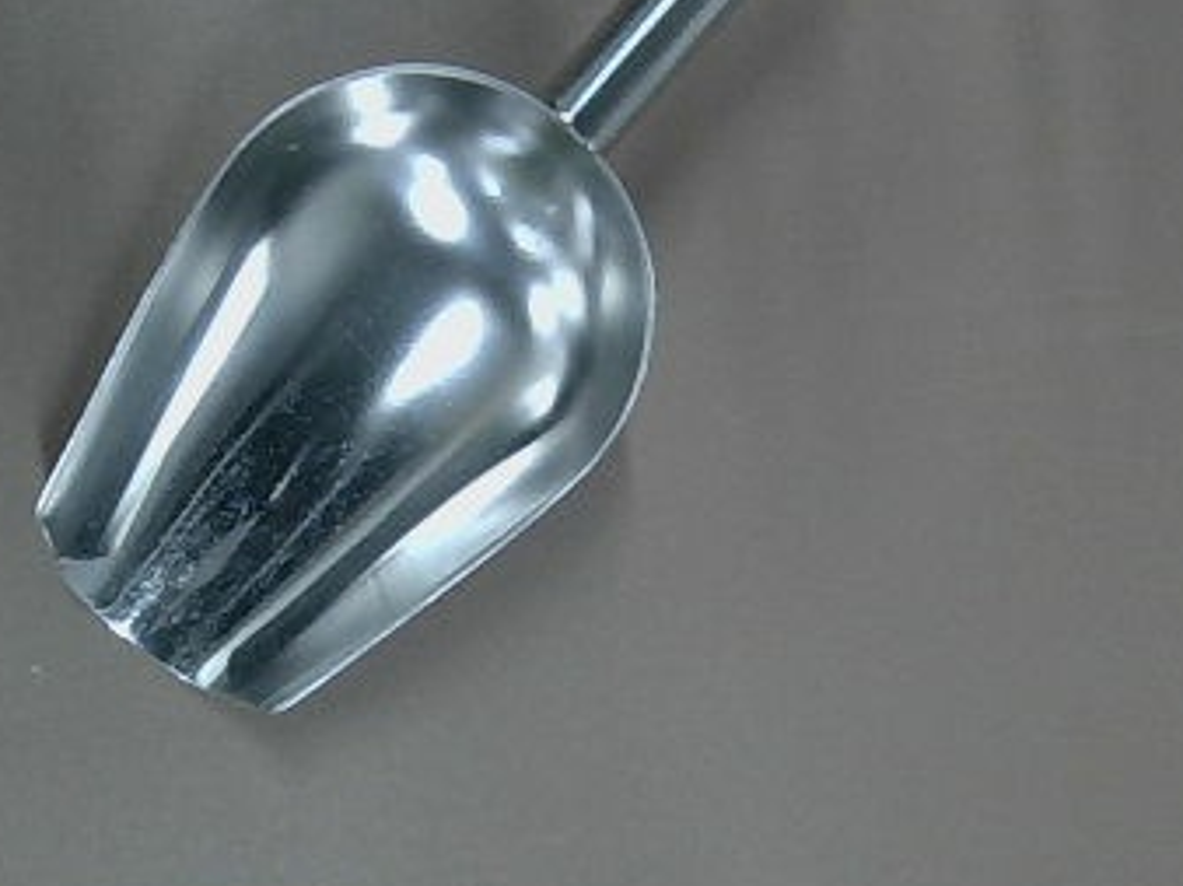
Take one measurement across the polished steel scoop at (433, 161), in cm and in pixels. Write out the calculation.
Physical span ~ 8.0 cm
Endpoints: (309, 91), (653, 285)
Apparent span = sqrt((653 - 309)**2 + (285 - 91)**2) = 395 px
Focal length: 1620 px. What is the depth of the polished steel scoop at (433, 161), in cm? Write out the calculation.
Distance = focal length * physical span / apparent span = 1620 * 8.0 / 395 = 32.8 cm
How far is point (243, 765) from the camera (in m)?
0.379
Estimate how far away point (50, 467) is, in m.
0.365
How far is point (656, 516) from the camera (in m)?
0.385
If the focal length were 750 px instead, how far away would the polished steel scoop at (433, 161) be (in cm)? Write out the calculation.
Distance = focal length * physical span / apparent span = 750 * 8.0 / 395 = 15.2 cm
